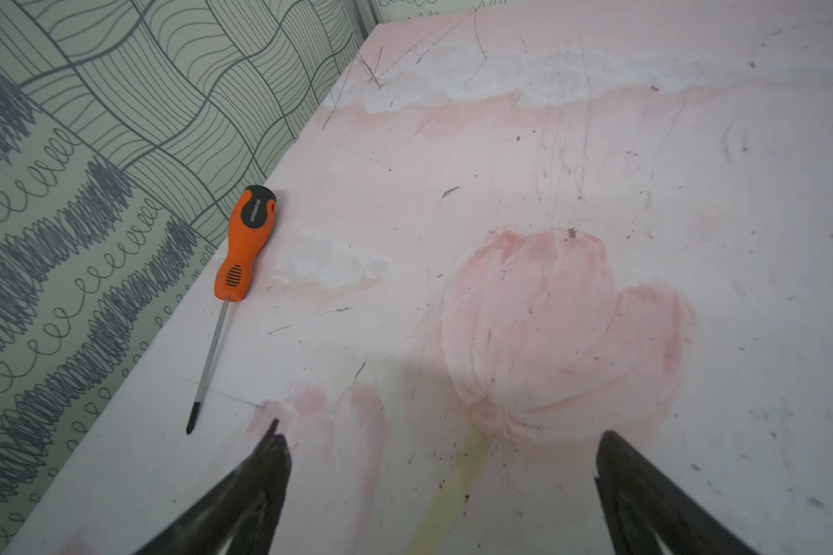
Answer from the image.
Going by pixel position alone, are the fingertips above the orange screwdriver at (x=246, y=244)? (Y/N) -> N.
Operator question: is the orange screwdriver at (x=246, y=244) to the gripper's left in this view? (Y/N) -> Y
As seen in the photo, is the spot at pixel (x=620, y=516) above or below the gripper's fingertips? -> The spot at pixel (x=620, y=516) appears below the gripper's fingertips in the photo.
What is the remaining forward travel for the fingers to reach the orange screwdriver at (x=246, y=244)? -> The approach-axis offset between the TCP and the orange screwdriver at (x=246, y=244) is 5.5 inches.
